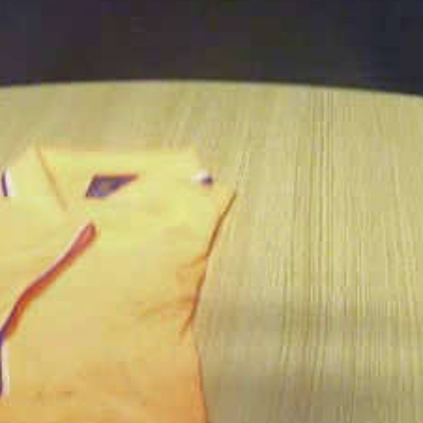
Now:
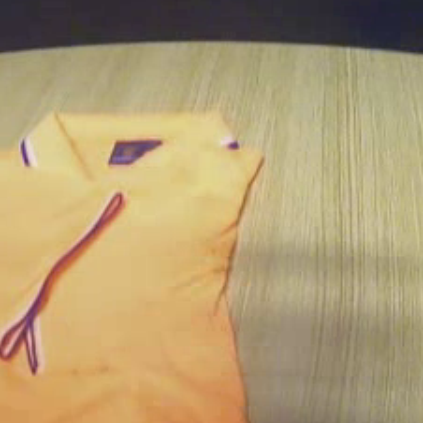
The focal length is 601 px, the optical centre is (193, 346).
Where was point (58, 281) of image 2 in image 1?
[27, 307]
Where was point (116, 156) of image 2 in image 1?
[93, 189]
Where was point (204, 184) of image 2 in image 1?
[177, 216]
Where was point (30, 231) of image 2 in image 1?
[3, 259]
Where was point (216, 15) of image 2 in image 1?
[196, 56]
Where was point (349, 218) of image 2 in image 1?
[318, 251]
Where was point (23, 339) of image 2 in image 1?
out of view
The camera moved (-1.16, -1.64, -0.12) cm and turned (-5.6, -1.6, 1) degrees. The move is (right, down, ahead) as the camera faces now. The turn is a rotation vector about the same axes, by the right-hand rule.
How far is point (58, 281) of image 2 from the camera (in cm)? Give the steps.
Match in image 1: (27, 307)
Lens distortion: too large to triangulate
Estimated depth ≈ 39.2 cm
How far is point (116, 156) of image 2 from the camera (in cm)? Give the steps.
Match in image 1: (93, 189)
Lens distortion: too large to triangulate
Estimated depth ≈ 46.4 cm
